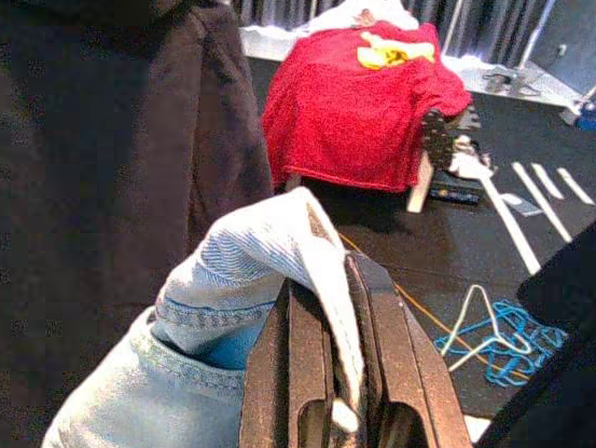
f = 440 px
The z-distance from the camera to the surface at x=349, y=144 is 120.7 cm.
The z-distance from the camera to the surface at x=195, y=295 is 10.7 cm.
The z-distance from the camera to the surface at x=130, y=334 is 12.6 cm.
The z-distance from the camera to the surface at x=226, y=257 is 9.5 cm.
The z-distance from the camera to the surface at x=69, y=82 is 27.1 cm.
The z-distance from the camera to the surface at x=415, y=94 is 121.4 cm.
